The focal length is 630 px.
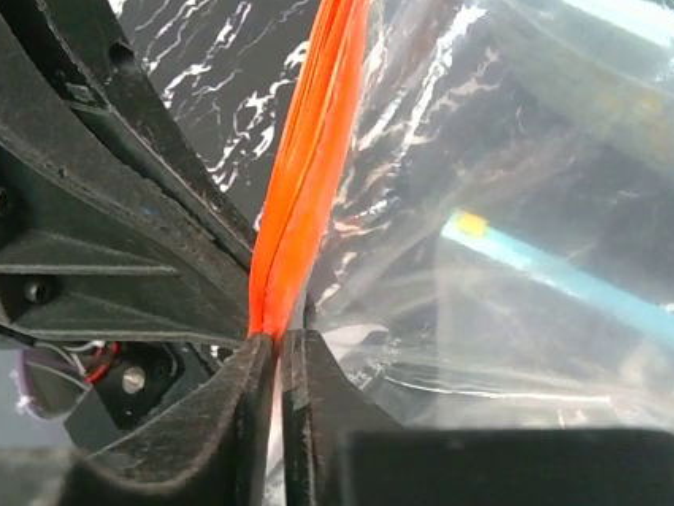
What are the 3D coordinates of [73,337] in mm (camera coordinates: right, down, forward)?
(-71, 23, 164)

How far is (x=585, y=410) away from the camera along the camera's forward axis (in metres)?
0.376

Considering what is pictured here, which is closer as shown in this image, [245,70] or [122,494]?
[122,494]

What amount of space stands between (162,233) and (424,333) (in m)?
0.308

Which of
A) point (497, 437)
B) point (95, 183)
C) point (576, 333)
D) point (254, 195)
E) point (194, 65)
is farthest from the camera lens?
point (194, 65)

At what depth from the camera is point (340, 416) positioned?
0.089 metres

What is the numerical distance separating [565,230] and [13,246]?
32.9 cm

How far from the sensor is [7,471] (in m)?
0.031

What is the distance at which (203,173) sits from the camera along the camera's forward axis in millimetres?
155

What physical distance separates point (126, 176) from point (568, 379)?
1.070 feet

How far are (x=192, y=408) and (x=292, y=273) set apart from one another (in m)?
0.049

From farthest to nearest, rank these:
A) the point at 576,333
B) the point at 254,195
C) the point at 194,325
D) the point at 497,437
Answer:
the point at 254,195 > the point at 576,333 > the point at 194,325 > the point at 497,437

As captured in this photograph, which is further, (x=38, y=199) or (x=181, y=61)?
(x=181, y=61)

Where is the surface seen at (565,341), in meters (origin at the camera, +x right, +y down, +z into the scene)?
(0.142, 0.056, 0.393)

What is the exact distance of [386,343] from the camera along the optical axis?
0.431 meters

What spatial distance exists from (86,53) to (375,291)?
31.5cm

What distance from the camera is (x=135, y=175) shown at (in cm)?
14.4

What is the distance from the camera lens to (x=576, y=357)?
390 millimetres

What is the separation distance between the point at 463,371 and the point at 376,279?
0.085m

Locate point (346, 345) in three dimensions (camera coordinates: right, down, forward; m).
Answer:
(0.006, 0.064, 0.431)

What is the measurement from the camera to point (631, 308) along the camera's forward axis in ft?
1.243

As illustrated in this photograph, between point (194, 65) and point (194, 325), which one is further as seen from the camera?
point (194, 65)

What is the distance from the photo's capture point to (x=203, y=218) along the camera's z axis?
5.97 inches
